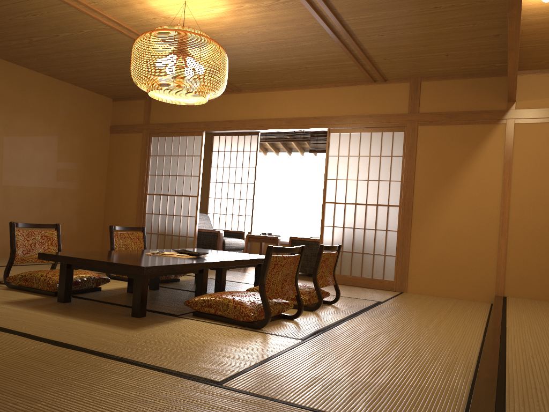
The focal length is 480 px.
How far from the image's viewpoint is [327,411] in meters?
1.78

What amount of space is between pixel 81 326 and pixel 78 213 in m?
4.79

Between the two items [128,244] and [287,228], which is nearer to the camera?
[128,244]

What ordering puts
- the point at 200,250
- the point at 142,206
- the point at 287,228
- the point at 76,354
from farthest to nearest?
1. the point at 287,228
2. the point at 142,206
3. the point at 200,250
4. the point at 76,354

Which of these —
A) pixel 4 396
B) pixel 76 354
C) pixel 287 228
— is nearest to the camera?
pixel 4 396

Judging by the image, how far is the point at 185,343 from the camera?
2605mm

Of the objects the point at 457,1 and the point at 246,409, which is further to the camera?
the point at 457,1

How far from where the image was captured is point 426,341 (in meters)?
3.06

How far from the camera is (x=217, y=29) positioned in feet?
14.9

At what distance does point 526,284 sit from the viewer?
16.3 ft

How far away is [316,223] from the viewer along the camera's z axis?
14326 millimetres

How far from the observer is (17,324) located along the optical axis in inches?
108

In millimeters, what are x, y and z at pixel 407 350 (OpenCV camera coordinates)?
(779, 792, 2789)

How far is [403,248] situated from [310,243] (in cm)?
136

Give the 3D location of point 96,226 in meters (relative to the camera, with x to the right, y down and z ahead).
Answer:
(-2.81, 0.17, 7.50)

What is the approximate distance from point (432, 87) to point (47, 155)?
5.17 m

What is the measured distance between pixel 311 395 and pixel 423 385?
1.89 ft

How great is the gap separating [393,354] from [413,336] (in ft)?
1.88

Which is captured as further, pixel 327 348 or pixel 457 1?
pixel 457 1

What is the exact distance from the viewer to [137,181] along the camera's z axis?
289 inches

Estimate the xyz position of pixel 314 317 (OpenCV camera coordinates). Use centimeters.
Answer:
(31, 77, 362)

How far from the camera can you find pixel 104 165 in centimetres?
758

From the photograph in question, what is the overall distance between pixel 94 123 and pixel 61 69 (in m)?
1.22
